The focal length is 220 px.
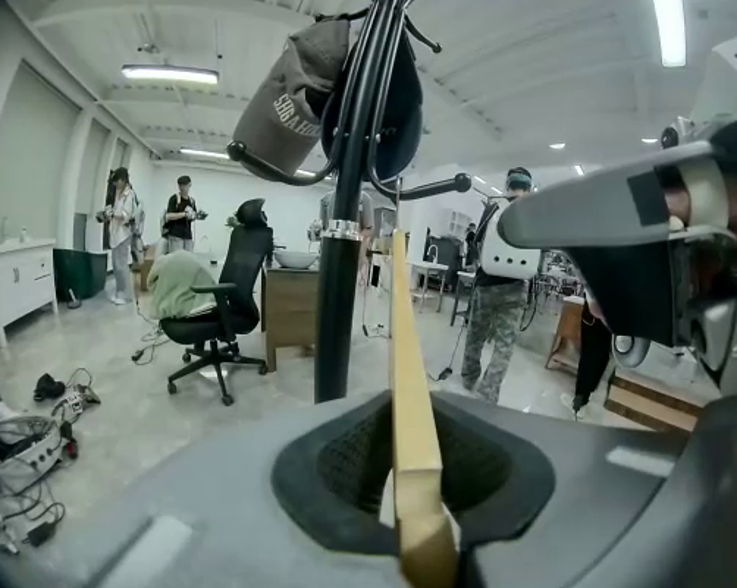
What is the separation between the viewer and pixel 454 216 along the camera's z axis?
14.207 feet

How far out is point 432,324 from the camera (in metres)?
2.949

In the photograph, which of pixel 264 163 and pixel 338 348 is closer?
pixel 264 163

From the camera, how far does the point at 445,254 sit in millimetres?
3473

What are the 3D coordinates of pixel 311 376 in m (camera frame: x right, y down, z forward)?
(-0.433, 0.615, 1.628)

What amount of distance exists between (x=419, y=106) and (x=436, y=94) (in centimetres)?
260.4

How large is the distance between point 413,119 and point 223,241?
577.7 centimetres

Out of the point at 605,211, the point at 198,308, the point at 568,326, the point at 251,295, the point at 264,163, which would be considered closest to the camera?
the point at 605,211

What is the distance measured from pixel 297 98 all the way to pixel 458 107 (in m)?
2.953

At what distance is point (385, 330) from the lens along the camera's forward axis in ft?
8.526

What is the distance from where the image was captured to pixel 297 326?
159.2 centimetres

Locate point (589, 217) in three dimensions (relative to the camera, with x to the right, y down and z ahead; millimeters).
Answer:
(88, -31, 60)

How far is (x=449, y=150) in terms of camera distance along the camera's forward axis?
317.8 centimetres

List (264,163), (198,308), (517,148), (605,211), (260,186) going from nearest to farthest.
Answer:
1. (605,211)
2. (264,163)
3. (198,308)
4. (517,148)
5. (260,186)

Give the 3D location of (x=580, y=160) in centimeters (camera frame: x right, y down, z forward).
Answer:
(326.3, -213.7, 217.9)

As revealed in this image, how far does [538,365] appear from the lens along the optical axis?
1.900 metres

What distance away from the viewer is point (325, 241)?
27.1cm

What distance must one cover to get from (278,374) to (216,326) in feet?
1.925

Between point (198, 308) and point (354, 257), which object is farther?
point (198, 308)

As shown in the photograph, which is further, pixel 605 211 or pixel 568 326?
pixel 568 326

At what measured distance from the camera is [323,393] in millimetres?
315

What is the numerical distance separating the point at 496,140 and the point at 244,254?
349.5cm

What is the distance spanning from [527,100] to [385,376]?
3294 mm
